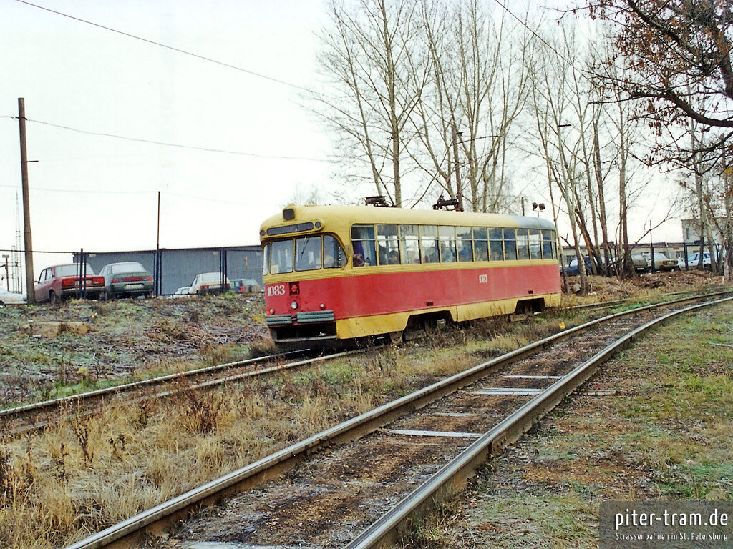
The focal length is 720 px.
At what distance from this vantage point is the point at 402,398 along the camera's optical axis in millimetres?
7973

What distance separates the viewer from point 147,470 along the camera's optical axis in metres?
5.67

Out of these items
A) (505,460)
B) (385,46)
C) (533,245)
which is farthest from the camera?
(385,46)

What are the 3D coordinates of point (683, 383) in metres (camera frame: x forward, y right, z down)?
(8.70, 3.81, 1.31)

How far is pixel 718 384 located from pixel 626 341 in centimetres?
462

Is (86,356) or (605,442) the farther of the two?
(86,356)

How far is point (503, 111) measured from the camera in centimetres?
3294

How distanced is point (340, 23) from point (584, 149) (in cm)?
1354

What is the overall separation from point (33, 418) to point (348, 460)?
4179 millimetres

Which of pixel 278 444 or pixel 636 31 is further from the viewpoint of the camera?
pixel 636 31

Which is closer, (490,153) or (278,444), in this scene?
(278,444)

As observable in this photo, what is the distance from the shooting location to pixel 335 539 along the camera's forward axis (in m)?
4.25

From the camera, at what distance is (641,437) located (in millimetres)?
6285

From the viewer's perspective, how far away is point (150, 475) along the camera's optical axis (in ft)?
18.3

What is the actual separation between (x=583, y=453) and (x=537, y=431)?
0.92m

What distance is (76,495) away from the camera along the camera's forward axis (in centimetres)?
518

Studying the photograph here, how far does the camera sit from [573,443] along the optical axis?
6223mm

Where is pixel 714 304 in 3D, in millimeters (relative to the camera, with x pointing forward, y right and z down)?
(22250, 10699, 915)

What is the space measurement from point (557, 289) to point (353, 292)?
10.0 m

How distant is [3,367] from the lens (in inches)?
501

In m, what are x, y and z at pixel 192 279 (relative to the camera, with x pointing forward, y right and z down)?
(50.75, -12.24, 0.33)

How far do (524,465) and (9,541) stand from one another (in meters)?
3.62

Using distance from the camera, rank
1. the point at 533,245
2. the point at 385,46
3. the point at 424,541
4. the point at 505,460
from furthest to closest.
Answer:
the point at 385,46
the point at 533,245
the point at 505,460
the point at 424,541
